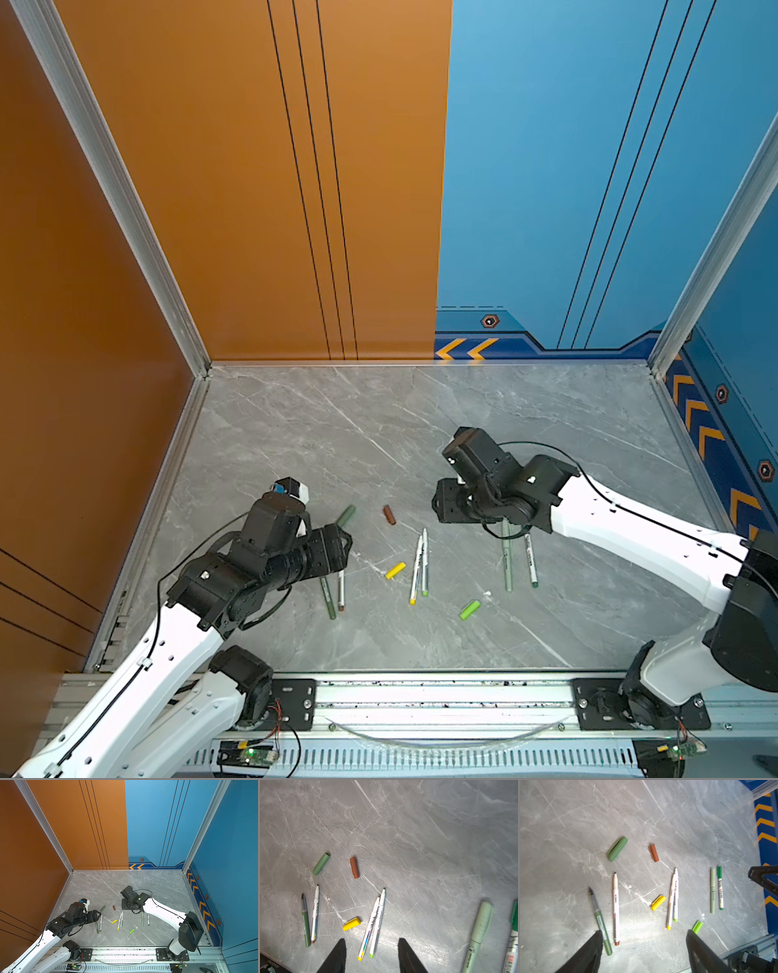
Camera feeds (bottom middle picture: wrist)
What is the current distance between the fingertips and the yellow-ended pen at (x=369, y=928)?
153 mm
